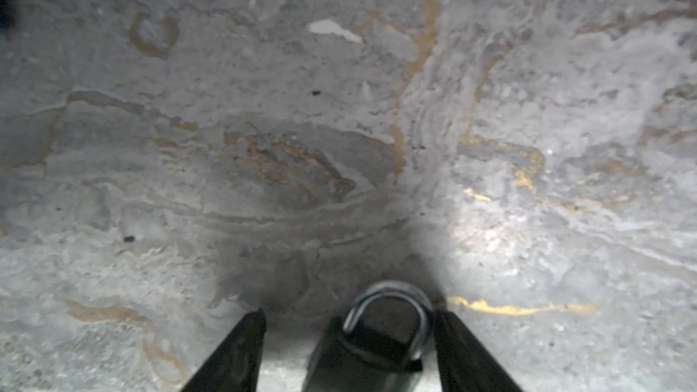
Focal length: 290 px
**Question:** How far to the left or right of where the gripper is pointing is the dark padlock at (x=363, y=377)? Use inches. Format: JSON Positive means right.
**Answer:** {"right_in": 0.2}

